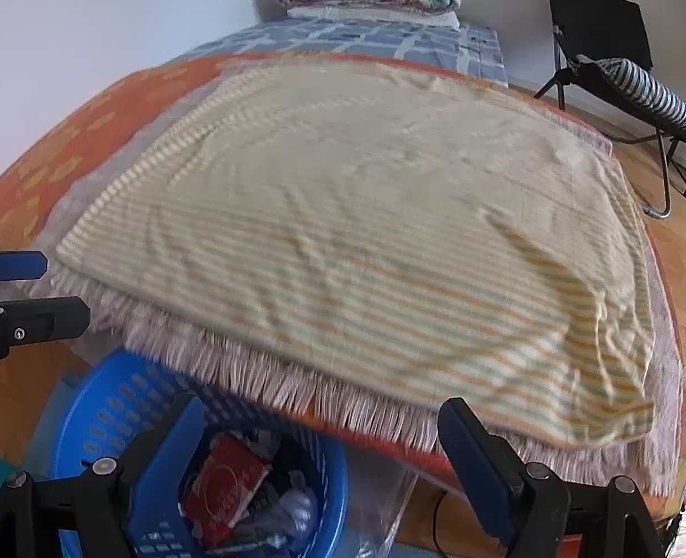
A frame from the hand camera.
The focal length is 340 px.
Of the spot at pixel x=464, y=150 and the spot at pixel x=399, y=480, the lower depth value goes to the spot at pixel x=464, y=150.
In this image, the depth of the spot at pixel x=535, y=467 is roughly 0.07 meters.
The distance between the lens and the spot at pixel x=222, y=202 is 0.27 meters.
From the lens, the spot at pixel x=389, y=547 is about 0.35 meters away.
